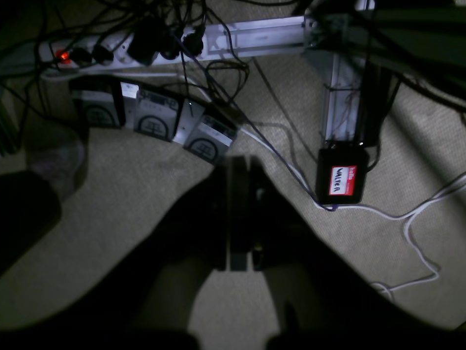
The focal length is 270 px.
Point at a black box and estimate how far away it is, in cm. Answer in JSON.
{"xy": [340, 176], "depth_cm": 58.7}
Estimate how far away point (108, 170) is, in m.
0.704
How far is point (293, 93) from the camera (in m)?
0.587
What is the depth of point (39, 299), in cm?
106.3
